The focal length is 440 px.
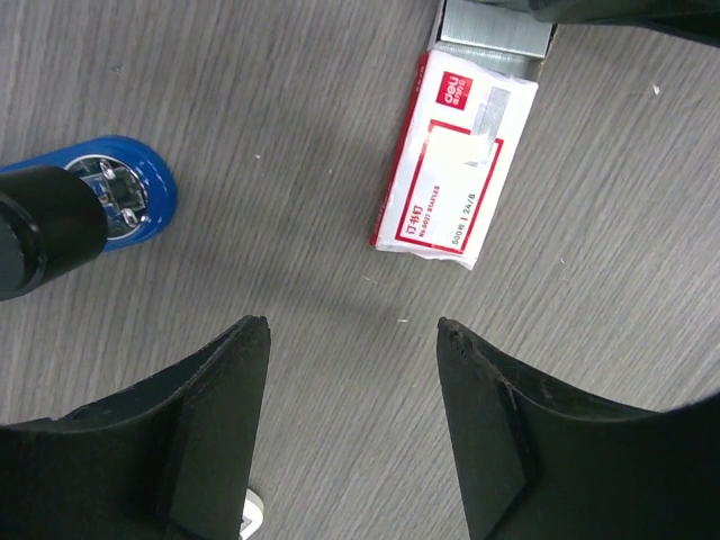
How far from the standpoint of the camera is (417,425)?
20.2cm

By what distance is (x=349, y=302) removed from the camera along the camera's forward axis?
0.177 m

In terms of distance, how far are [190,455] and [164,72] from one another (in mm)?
122

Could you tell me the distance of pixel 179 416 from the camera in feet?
0.245

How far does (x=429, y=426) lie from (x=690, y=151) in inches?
6.13

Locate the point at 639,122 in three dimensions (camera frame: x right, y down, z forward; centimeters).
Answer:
(10.4, -5.6, 16.3)

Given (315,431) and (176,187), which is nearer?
(176,187)

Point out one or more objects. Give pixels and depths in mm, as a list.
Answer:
- flat red-and-white cardboard staple box (444,169): 150 mm
- stapler (141,197): 147 mm

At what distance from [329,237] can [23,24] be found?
117 millimetres

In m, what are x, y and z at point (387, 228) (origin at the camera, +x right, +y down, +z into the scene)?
(0.009, -0.015, 0.156)

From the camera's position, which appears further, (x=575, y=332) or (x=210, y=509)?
(x=575, y=332)

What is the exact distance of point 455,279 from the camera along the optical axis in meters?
0.178

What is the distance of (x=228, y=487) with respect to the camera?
103 millimetres

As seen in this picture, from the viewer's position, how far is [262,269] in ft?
0.556

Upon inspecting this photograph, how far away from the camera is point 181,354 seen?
0.179 m

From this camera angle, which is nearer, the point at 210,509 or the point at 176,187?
the point at 210,509

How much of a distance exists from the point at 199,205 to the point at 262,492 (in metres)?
0.137

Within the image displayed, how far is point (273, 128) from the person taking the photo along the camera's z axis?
15.2 centimetres
